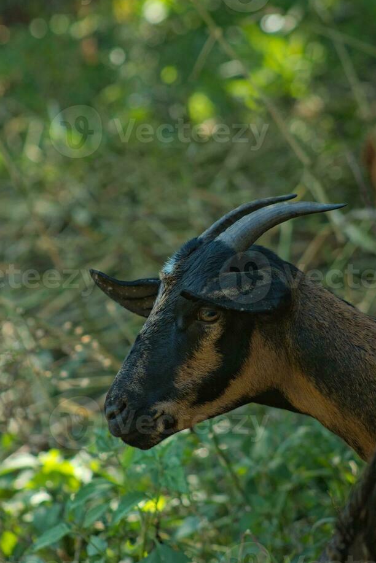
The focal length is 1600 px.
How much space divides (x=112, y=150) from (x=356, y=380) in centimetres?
1185

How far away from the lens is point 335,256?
39.6 feet

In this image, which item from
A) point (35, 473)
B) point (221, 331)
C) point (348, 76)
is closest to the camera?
point (221, 331)

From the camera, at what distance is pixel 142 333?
18.1 ft

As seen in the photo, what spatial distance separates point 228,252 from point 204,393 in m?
0.49

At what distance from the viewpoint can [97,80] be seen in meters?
17.7

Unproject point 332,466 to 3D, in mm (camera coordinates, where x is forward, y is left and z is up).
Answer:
(7313, -657, -847)

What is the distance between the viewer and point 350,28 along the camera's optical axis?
15293 mm

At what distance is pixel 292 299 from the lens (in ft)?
17.5

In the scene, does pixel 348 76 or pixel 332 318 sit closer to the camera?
pixel 332 318

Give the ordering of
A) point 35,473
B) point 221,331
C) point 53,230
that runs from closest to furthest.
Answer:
point 221,331
point 35,473
point 53,230

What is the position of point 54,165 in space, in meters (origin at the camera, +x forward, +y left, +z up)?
(16.60, 1.38, 1.20)

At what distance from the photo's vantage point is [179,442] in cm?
691

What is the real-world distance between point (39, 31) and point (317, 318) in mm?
13047

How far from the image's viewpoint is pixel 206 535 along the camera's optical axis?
6868 millimetres

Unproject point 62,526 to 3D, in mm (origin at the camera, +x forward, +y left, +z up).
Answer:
(6069, 476, -928)

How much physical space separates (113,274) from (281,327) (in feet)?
25.7

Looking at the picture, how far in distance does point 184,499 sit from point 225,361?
8.01 ft

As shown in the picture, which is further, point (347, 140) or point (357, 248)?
point (347, 140)

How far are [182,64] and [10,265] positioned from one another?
4.05 meters

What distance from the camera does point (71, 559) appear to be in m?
6.83

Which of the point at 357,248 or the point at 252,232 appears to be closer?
the point at 252,232

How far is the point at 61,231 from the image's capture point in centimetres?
1514
